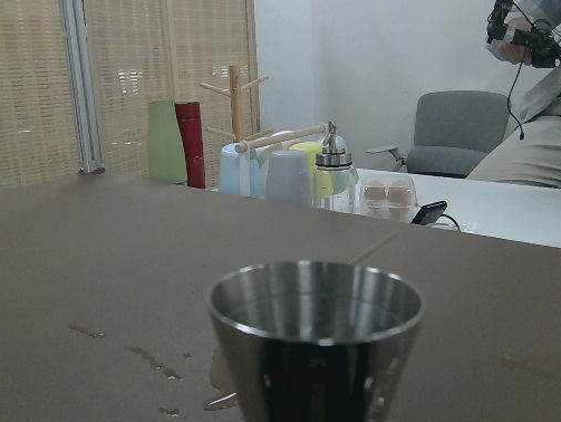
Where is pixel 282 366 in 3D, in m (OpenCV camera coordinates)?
(0.001, 0.058, 0.196)

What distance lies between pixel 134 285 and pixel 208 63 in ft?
4.94

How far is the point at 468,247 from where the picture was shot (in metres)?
0.53

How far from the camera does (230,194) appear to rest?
76.9cm

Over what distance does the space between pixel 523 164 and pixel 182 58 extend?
43.87 inches

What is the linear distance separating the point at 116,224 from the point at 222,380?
37.6 centimetres

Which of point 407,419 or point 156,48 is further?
point 156,48

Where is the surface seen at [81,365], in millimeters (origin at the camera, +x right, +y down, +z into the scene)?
(-133, 104, 347)

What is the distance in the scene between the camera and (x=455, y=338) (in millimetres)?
365

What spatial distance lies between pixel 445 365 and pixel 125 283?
28.5cm

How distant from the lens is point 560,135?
1.33m

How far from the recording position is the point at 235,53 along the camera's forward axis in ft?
6.37

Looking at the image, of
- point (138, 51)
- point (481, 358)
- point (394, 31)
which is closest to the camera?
point (481, 358)

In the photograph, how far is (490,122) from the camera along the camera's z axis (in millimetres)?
2154

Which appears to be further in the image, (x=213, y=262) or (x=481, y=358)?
(x=213, y=262)

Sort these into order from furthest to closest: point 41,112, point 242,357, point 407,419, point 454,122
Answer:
point 454,122
point 41,112
point 407,419
point 242,357

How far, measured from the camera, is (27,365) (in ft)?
1.14

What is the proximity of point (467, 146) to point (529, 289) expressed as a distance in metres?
1.93

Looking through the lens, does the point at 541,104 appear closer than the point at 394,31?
Yes

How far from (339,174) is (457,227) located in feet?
0.87

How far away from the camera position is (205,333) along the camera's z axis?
1.255 ft

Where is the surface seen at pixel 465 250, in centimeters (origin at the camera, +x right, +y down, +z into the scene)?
(18.5, 3.9, 52.5)

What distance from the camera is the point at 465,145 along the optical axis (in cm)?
224.0
